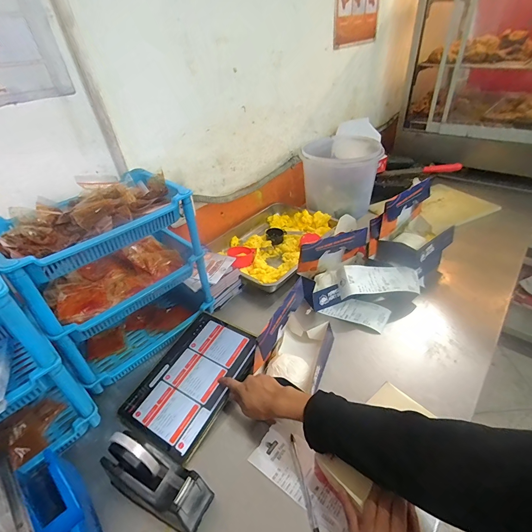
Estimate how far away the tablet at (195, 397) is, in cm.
59.6
